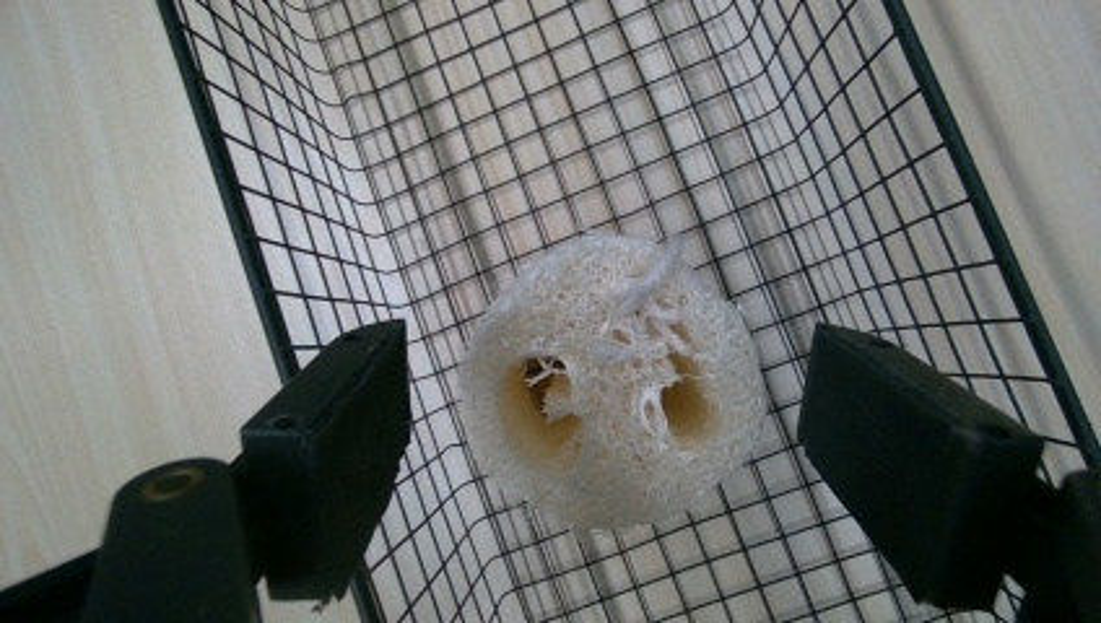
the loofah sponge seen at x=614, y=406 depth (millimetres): 113
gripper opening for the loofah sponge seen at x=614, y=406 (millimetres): 58
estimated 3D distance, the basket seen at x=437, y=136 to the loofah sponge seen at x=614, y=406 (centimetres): 13.2
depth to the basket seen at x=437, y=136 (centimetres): 20.3
